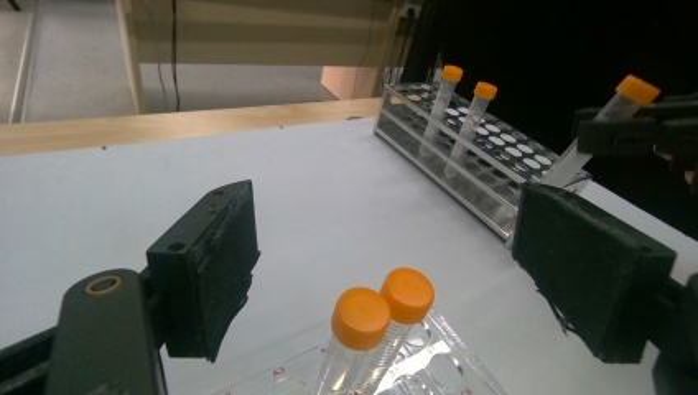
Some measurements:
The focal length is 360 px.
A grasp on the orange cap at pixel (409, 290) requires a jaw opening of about 1.9 cm.
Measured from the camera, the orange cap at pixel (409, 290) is 14.3 cm away.
